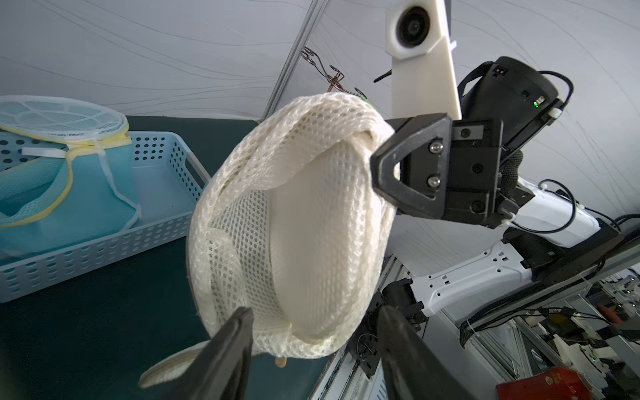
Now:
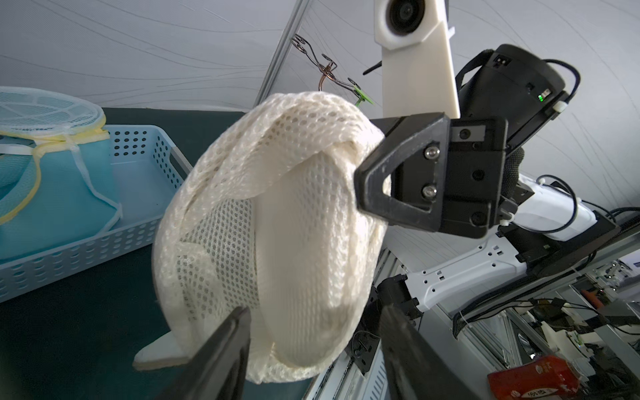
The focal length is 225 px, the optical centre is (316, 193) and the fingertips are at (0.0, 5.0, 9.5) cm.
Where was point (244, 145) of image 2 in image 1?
[276, 135]
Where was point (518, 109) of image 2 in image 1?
[515, 114]
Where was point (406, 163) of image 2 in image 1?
[413, 156]
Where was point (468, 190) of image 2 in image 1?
[468, 182]
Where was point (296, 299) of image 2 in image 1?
[316, 274]
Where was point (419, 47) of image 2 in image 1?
[425, 57]
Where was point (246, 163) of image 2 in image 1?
[274, 154]
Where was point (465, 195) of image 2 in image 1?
[465, 186]
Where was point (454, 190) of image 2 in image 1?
[456, 183]
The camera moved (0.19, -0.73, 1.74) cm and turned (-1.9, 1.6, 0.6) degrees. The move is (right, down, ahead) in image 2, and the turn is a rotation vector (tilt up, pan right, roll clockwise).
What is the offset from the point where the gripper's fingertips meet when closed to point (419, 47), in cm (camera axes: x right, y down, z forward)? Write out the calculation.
Same point in image 1: (425, 57)
Lens distortion: small
With the camera's turn undone = (425, 57) rotated by (1.9, -1.6, -0.6) degrees = (418, 47)
Shift in x = 418 − 419 = -1 px, too small to triangulate
Estimated depth ≈ 13.3 cm
Right of the camera ≈ 6.1 cm
Down from the camera ≈ -8.1 cm
From the fingertips = (right, down, depth) − fingertips = (6.1, -8.1, 13.3) − (0.0, 5.0, 9.5) = (6.1, -13.1, 3.8) cm
Is that point where the fingertips would close? no
